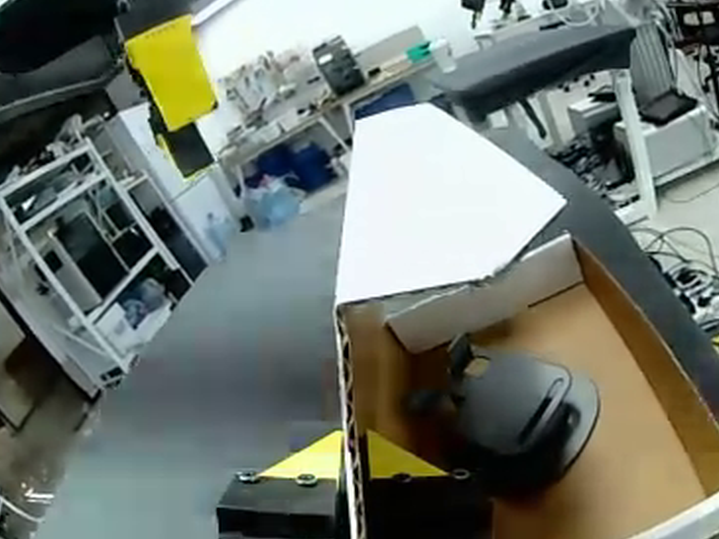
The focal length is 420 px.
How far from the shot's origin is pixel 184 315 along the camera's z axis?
67.0 cm

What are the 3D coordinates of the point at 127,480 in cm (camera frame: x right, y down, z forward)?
(-23.3, 21.0, 33.0)

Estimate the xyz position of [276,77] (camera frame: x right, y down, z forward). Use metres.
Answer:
(-1.000, -2.351, 4.634)

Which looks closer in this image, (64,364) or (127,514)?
(127,514)

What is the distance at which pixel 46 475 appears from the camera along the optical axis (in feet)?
7.027

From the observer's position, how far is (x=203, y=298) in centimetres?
68.9

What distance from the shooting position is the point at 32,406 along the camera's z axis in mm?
3083

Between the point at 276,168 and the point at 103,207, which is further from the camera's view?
the point at 276,168

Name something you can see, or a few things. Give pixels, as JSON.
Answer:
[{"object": "box", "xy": [629, 536]}]

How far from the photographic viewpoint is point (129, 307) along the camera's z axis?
117.50 inches

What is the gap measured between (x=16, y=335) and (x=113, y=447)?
3831 mm

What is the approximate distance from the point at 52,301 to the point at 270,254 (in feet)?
10.057

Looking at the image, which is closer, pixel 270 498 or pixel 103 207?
pixel 270 498

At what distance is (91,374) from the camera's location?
9.323 feet

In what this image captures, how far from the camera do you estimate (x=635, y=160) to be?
4.307ft

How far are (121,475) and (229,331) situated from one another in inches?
8.89

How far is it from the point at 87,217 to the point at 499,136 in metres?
3.382

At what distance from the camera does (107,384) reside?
2.870 metres
